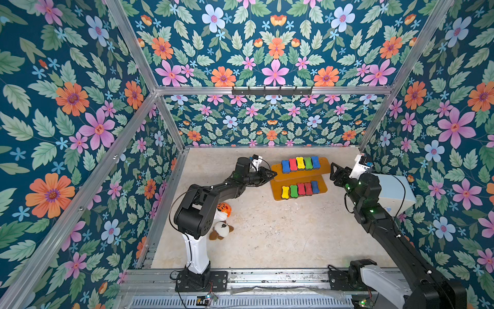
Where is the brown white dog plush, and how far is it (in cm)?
(221, 229), 86.5 cm
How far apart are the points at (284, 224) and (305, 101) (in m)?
0.652
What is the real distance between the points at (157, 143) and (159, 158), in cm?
8.2
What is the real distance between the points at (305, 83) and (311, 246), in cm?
77.5
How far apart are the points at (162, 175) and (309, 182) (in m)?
0.825
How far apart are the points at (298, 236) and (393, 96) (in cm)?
85.3
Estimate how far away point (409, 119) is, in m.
0.869
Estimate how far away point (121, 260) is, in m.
0.763
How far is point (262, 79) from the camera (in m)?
0.929
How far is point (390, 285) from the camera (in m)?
0.524
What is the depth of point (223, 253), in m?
0.835
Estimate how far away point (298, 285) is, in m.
0.747
